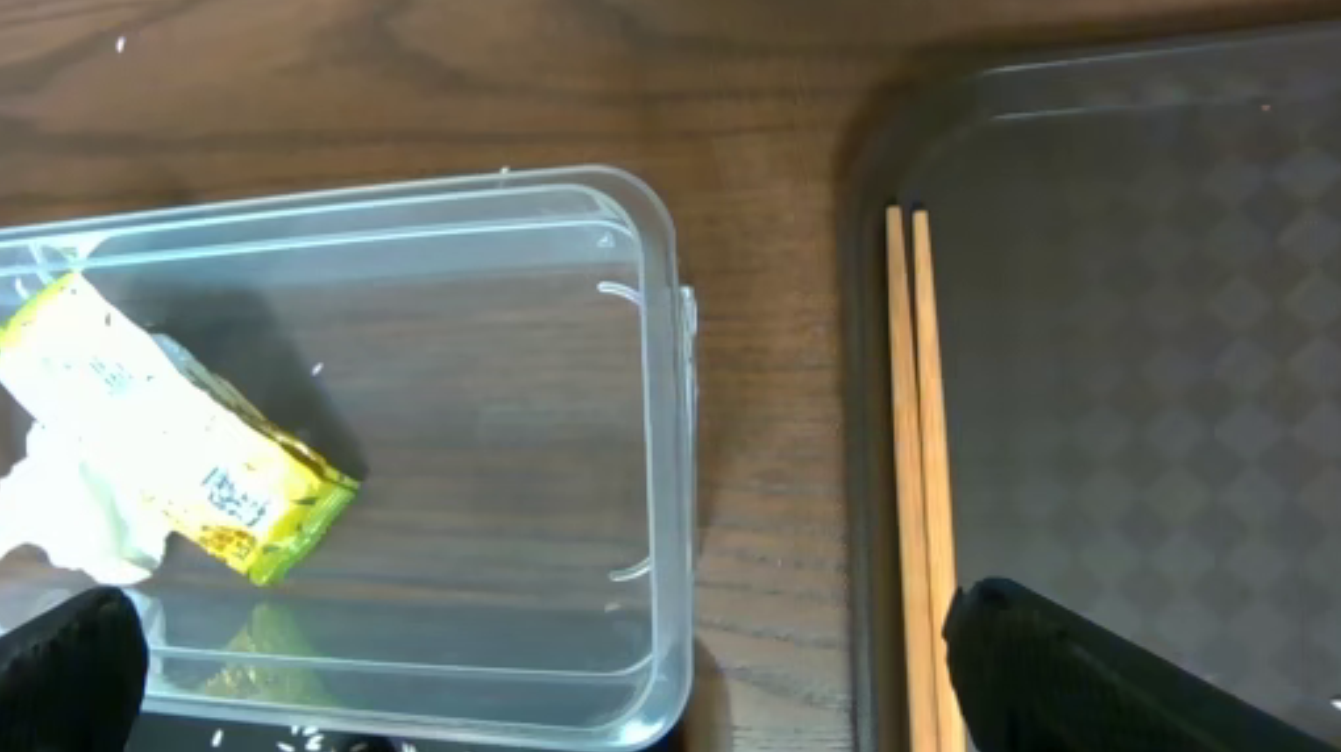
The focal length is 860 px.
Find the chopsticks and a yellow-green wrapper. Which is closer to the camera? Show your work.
Chopsticks: at (916, 508), depth ≈ 25.6 cm
Yellow-green wrapper: at (174, 445), depth ≈ 29.4 cm
Compare the depths: 25.6 < 29.4
Answer: chopsticks
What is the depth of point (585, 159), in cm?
30.0
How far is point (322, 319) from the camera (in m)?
0.327
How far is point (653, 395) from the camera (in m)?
0.190
